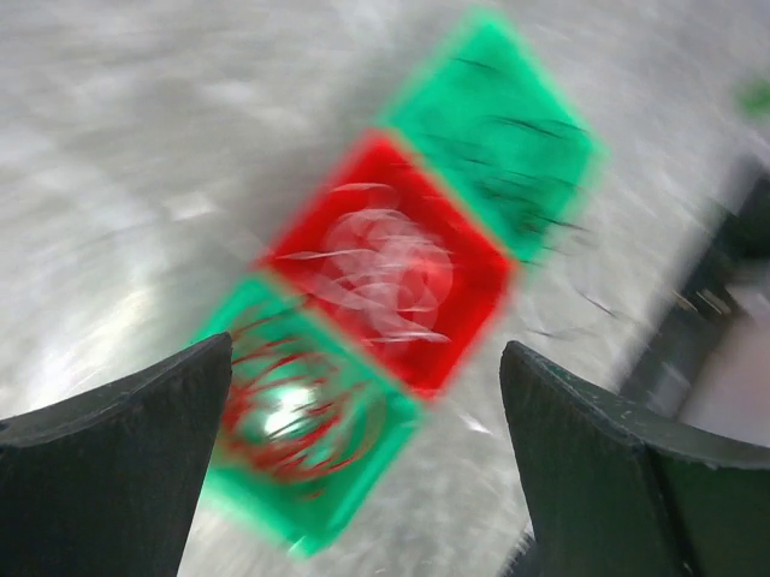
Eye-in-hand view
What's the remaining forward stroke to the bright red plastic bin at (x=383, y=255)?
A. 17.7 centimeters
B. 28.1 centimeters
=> A.
